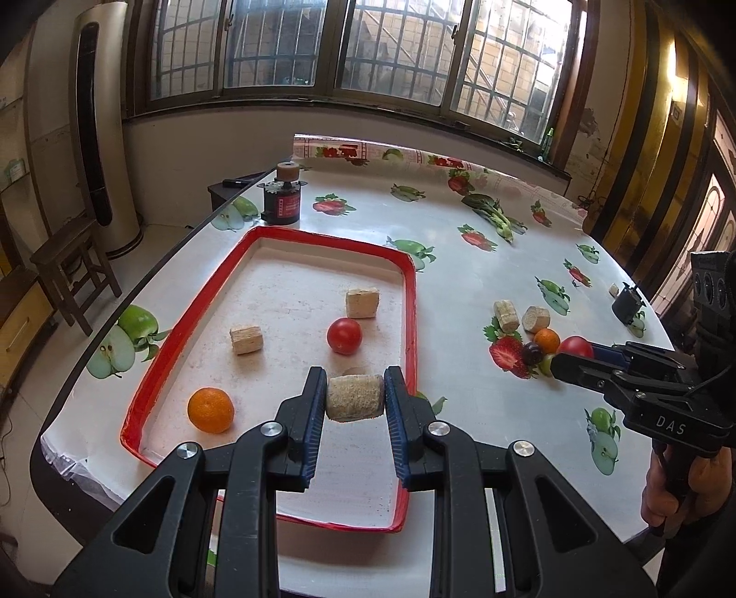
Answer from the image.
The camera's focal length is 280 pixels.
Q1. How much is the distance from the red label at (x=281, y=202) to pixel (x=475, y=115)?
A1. Straight line: 145.2 cm.

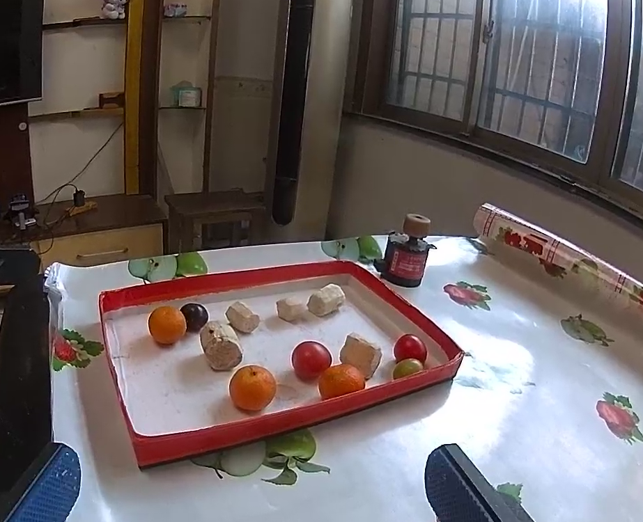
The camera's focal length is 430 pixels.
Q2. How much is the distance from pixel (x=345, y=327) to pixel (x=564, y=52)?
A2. Straight line: 170.1 cm.

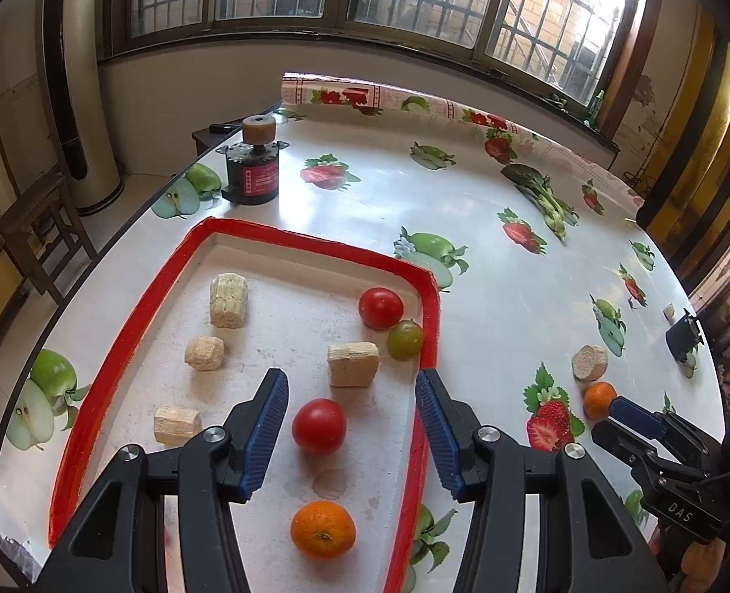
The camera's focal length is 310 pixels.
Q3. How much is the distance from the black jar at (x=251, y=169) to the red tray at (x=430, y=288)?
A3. Straight line: 20.6 cm.

